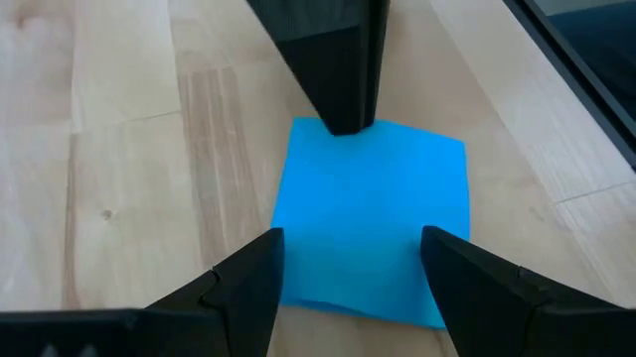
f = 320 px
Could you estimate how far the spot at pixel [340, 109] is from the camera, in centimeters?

12.1 cm

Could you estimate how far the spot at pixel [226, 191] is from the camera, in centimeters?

12.6 cm

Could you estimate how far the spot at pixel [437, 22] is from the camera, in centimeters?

17.2 cm

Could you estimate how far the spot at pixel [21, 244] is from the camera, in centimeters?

11.5 cm

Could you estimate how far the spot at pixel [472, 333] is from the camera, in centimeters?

7.7 cm

